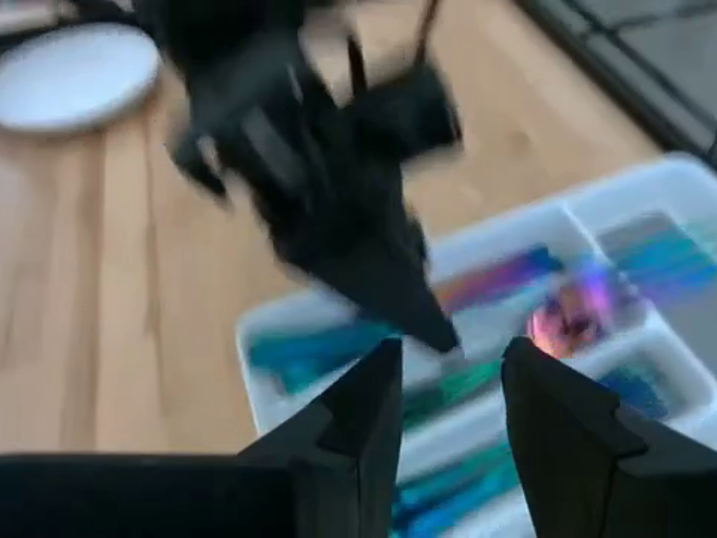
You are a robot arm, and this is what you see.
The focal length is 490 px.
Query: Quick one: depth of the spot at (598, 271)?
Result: About 0.326 m from the camera.
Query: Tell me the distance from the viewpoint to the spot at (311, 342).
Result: About 0.353 m.
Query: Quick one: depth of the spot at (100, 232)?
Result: Close to 0.471 m.
